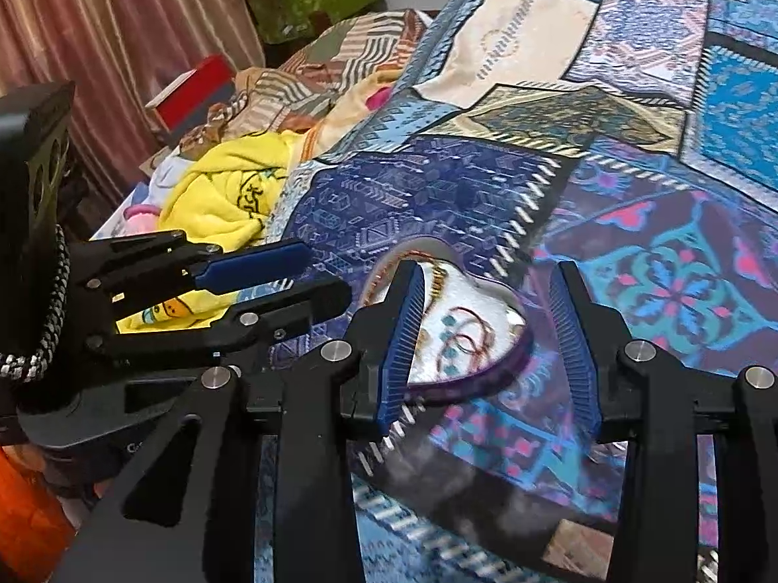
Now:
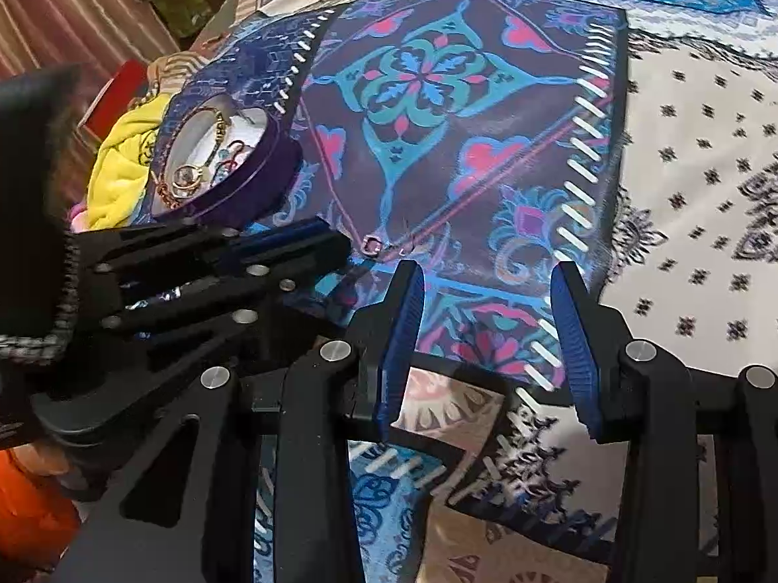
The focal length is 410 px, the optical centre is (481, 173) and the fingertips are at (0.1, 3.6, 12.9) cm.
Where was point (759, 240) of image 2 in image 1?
out of view
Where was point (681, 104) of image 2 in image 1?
out of view
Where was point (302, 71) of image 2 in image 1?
[531, 235]
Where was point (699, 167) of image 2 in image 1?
out of view
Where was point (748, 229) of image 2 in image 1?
out of view
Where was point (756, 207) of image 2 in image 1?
out of view
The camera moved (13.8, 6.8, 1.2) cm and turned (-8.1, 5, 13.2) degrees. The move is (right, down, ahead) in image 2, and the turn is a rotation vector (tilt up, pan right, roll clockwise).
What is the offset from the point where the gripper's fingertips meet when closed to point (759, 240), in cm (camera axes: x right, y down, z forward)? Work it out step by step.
Same point in image 1: out of view, so can't triangulate
Depth ≈ 11.4 cm
Right of the camera ≈ 9.4 cm
Down from the camera ≈ 2.3 cm
From the fingertips = (right, down, depth) − fingertips = (9.4, 2.3, 11.4) − (0.1, 3.6, 12.9) = (9.3, -1.3, -1.5) cm
If I closed now, would that point be between the fingertips? no
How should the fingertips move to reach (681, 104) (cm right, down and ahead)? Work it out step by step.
Same point in image 1: out of view, so can't triangulate
Depth ≈ 17.1 cm
Right of the camera ≈ 9.3 cm
Down from the camera ≈ -3.2 cm
From the fingertips = (right, down, depth) − fingertips = (9.3, -3.2, 17.1) − (0.1, 3.6, 12.9) = (9.2, -6.8, 4.2) cm
If I closed now, would that point be between the fingertips? no
